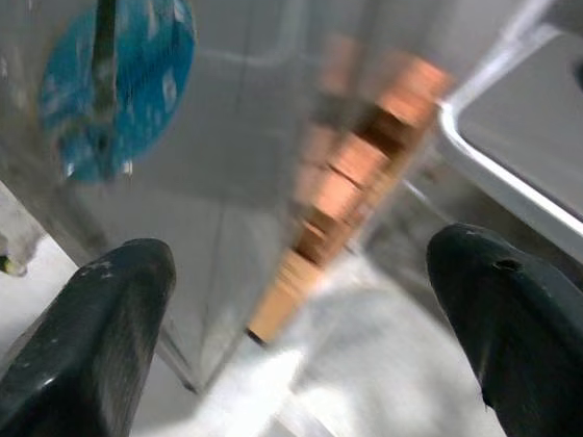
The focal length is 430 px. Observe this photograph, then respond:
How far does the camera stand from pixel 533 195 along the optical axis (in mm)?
547

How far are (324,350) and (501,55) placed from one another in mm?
603

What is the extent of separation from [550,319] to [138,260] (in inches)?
2.74

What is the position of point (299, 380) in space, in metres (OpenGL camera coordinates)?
(0.014, -0.305, -0.785)

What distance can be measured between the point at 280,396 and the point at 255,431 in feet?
0.240

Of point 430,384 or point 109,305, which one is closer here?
point 109,305

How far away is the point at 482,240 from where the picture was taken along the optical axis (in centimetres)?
8.7

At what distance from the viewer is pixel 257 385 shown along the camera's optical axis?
773mm

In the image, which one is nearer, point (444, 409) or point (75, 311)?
point (75, 311)

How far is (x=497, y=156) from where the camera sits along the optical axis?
1.898 ft

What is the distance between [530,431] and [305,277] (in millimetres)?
815

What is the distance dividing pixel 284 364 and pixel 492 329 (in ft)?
2.523

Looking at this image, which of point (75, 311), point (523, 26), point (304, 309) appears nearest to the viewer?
point (75, 311)

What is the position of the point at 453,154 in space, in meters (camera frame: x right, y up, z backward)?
(0.225, 0.089, -0.595)

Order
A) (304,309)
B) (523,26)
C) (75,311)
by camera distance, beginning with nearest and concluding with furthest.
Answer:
(75,311), (523,26), (304,309)

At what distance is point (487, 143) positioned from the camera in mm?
590

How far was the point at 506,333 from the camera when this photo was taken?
7.2 centimetres

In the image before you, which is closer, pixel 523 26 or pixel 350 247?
pixel 523 26

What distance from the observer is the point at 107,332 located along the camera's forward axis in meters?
0.062

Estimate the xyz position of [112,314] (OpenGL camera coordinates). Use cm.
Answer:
(-2.8, -1.5, -6.4)

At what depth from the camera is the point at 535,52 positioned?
0.699 metres

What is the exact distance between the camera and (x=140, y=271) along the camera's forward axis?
0.076 metres

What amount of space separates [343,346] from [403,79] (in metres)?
0.586
